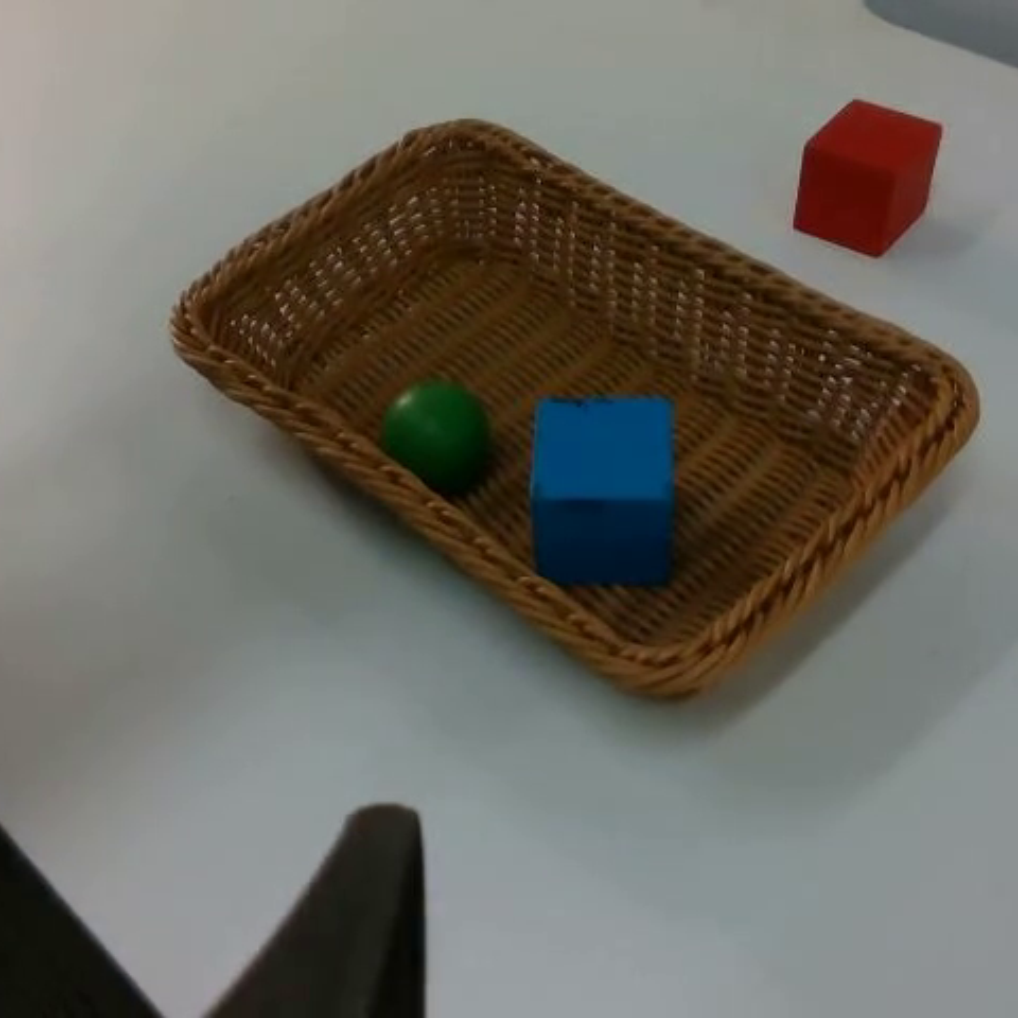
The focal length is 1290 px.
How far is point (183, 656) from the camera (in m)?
0.49
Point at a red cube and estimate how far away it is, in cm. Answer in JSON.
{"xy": [868, 168], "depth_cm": 60.4}
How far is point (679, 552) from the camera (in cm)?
49.5
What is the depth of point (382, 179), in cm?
59.2
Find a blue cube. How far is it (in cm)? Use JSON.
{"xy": [603, 450], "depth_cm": 46.1}
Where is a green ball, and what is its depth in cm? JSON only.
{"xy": [433, 429], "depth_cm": 50.2}
